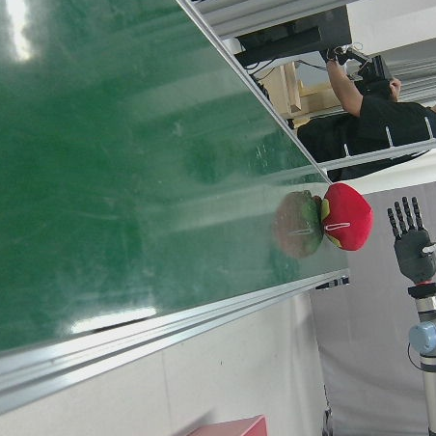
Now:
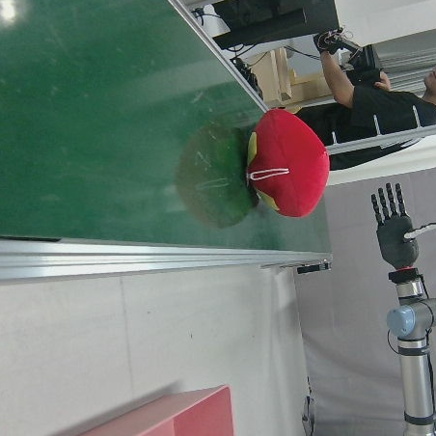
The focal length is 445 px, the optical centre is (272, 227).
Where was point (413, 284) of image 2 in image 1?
[432, 298]
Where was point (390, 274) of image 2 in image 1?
[409, 289]
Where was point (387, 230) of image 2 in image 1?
[404, 244]
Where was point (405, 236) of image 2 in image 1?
[423, 250]
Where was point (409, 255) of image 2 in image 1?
[428, 269]
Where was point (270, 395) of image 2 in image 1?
[293, 413]
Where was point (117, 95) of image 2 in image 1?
[183, 158]
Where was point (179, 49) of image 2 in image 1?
[226, 95]
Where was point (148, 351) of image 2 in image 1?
[183, 383]
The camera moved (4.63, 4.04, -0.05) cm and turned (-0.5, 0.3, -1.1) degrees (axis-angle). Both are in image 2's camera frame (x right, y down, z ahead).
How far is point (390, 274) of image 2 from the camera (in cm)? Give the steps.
Match in image 1: (409, 289)
Lens distortion: small
With the camera's turn undone = (409, 289) rotated by (0.5, -0.3, 1.1) degrees = (405, 288)
Shift in x = 405 − 390 = 15 px
Pixels from centre = 405 − 272 = 133 px
Depth = (focal length × move right − pixels from centre × move ahead) / shift = (445 × 4.63 − 133 × (-0.05)) / 15 = (2060.35 − (-6.65)) / 15 = 2067 / 15 = 137.8 cm
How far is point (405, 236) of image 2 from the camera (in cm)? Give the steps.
Match in image 1: (423, 250)
Lens distortion: small
With the camera's turn undone = (423, 250) rotated by (0.5, -0.3, 1.1) degrees = (420, 249)
Shift in x = 420 − 405 = 15 px
Pixels from centre = 420 − 272 = 148 px
Depth = (focal length × move right − pixels from centre × move ahead) / shift = (445 × 4.63 − 148 × (-0.05)) / 15 = (2060.35 − (-7.4)) / 15 = 2067.75 / 15 = 137.8 cm
